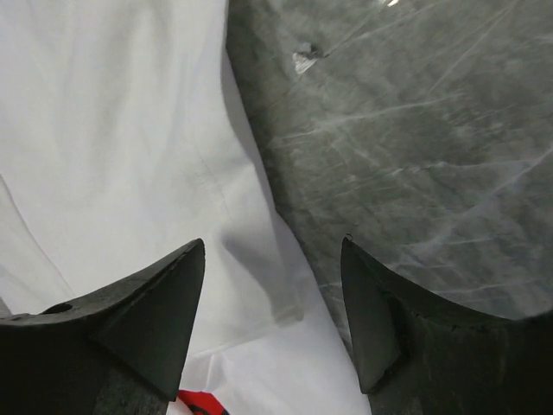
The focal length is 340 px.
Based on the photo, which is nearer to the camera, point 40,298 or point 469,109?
point 469,109

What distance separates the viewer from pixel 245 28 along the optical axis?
13.4 centimetres

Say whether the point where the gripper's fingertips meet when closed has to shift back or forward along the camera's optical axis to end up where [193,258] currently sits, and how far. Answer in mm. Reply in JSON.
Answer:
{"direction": "back", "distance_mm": 22}

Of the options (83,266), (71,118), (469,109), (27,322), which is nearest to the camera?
(27,322)

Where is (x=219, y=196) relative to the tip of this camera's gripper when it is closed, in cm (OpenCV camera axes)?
(-2.4, -2.3, 1.0)

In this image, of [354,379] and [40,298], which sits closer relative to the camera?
[354,379]

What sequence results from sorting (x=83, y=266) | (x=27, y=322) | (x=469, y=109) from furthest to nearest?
(x=83, y=266), (x=469, y=109), (x=27, y=322)

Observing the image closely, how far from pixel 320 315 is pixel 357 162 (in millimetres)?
82

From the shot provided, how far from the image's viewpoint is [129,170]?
182 millimetres

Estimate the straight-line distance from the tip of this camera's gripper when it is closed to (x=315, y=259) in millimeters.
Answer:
30

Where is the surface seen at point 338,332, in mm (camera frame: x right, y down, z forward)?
(30, 68, 183)

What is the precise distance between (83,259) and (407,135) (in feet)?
0.721

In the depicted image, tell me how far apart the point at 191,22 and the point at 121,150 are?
3.15 inches

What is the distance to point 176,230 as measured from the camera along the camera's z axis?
18.2 centimetres

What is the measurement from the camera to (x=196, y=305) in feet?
0.434

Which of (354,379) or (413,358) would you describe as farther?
(354,379)

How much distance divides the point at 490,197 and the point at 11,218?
295mm

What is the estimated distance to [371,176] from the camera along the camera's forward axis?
14.2 cm

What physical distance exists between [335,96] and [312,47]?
0.020 m

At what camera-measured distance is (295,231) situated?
0.165 m

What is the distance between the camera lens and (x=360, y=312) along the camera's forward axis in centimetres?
10.5

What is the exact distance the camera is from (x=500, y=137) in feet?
0.395

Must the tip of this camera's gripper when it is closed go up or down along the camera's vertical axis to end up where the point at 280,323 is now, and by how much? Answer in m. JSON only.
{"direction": "down", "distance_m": 0.044}

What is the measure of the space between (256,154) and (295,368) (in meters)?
0.131

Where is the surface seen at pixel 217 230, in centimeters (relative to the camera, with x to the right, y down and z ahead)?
(-3.3, 1.2, 16.8)

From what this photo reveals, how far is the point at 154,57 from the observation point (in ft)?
0.494

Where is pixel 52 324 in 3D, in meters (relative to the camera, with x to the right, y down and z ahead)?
(-0.037, 0.019, 0.054)
